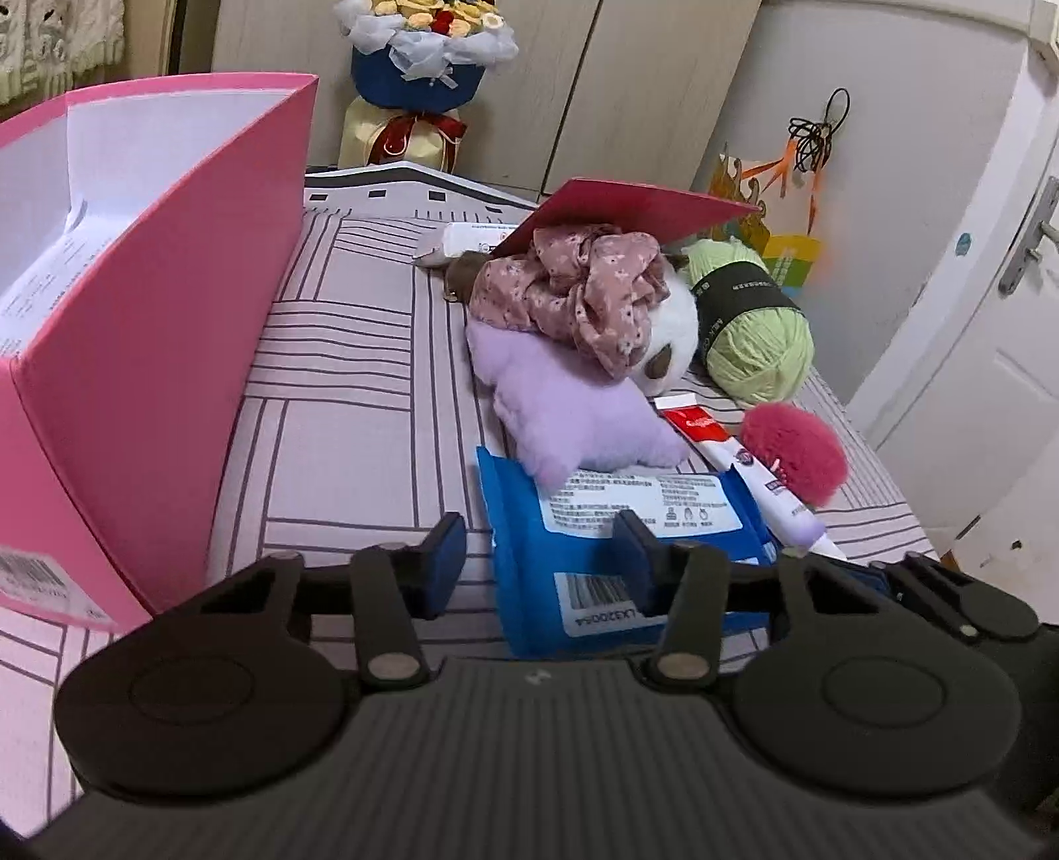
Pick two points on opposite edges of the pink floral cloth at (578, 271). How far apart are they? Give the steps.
Physical size ≈ 5.3 cm
Edges: (550, 338), (599, 224)
Size in pixels = √((599 − 550)² + (338 − 224)²) = 124 px
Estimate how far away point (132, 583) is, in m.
0.077
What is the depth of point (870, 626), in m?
0.058
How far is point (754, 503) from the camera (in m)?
0.205
